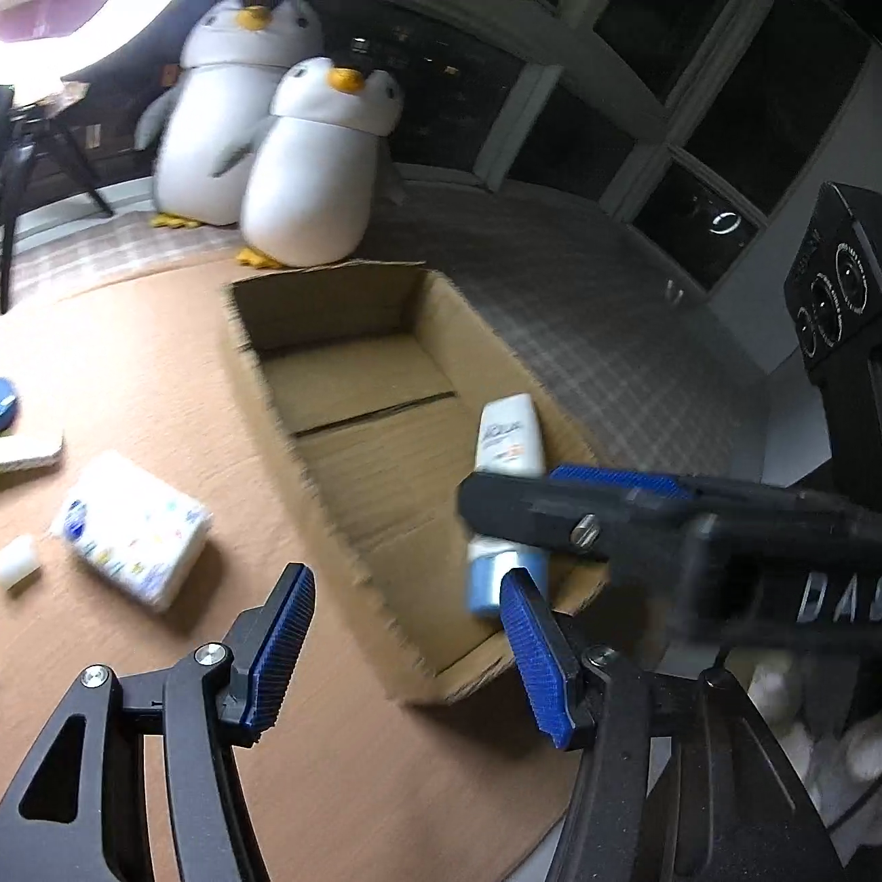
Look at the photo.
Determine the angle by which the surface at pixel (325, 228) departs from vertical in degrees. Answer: 2°
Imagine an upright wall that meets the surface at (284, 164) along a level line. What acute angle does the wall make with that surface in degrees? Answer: 12°
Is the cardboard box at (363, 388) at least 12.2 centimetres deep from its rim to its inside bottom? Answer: Nope
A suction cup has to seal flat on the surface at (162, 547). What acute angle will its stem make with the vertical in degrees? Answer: 2°
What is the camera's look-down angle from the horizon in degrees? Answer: 47°
